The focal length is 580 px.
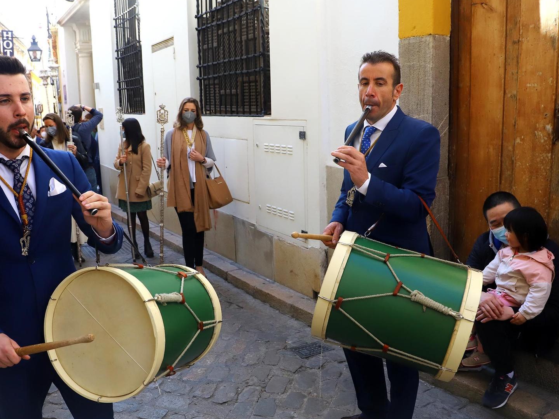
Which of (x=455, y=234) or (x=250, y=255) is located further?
(x=250, y=255)

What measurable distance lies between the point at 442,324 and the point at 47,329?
4.73 feet

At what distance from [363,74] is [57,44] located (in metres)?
20.8

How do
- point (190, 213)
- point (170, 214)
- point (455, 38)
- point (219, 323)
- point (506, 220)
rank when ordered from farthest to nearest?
1. point (170, 214)
2. point (190, 213)
3. point (455, 38)
4. point (506, 220)
5. point (219, 323)

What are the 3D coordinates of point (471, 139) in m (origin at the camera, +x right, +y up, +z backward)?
(1.25, 0.46, -3.80)

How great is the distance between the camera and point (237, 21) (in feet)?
20.3

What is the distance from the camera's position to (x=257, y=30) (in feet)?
19.0

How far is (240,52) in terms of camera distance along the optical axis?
618cm

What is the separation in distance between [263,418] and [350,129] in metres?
1.69

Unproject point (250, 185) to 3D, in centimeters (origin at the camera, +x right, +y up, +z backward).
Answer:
(-30, 25, -596)

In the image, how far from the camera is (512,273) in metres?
3.13

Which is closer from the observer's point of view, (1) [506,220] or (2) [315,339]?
(1) [506,220]

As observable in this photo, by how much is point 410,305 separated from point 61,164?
4.70ft

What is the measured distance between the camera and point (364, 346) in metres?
2.38

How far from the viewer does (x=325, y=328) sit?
2.38 meters

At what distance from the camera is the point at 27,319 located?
2.03 metres

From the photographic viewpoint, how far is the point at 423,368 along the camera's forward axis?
7.58 feet

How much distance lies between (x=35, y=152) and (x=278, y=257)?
352cm

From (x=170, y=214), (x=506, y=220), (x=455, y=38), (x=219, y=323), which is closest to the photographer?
(x=219, y=323)

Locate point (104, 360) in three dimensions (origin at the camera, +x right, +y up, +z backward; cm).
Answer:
(-61, -52, -202)

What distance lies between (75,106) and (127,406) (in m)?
6.95

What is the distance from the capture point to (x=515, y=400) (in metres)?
3.14

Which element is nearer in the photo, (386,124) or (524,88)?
(386,124)
